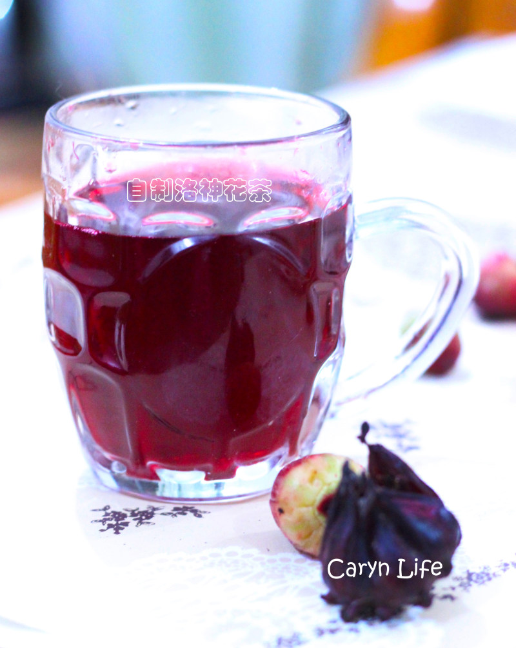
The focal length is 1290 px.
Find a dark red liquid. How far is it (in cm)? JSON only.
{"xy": [193, 338], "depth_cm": 30.9}
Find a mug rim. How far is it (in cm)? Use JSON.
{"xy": [192, 91], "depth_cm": 35.9}
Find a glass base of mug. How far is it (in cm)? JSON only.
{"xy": [193, 482], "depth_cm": 32.7}
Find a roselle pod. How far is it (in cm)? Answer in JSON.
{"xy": [385, 539], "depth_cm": 27.6}
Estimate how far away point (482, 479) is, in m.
0.337
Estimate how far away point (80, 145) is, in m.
0.311
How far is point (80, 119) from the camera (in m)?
0.339
